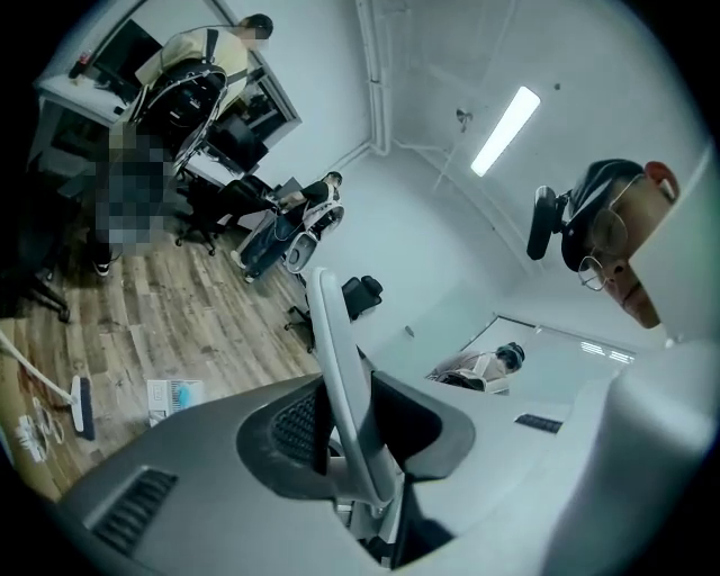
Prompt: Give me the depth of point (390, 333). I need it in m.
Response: I'd say 2.887 metres.

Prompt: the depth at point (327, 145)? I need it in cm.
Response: Roughly 227.0 centimetres from the viewpoint.

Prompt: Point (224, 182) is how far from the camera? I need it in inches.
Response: Roughly 45.4 inches.

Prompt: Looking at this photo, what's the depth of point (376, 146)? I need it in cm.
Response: Approximately 265.3 centimetres.

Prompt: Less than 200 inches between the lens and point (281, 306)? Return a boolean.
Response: True

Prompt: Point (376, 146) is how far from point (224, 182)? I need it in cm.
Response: I'd say 275.6 centimetres.

